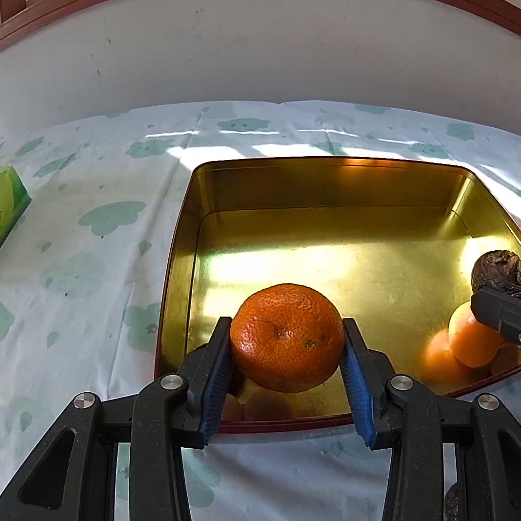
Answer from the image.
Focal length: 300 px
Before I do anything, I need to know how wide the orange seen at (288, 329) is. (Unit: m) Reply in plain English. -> The span of the orange seen at (288, 329) from edge to edge is 0.04 meters.
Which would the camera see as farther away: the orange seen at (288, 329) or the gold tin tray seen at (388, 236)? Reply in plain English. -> Of the orange seen at (288, 329) and the gold tin tray seen at (388, 236), the one with the larger depth is the gold tin tray.
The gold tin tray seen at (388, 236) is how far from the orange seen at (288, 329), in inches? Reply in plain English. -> The Euclidean distance from the orange seen at (288, 329) to the gold tin tray seen at (388, 236) measures 6 inches.
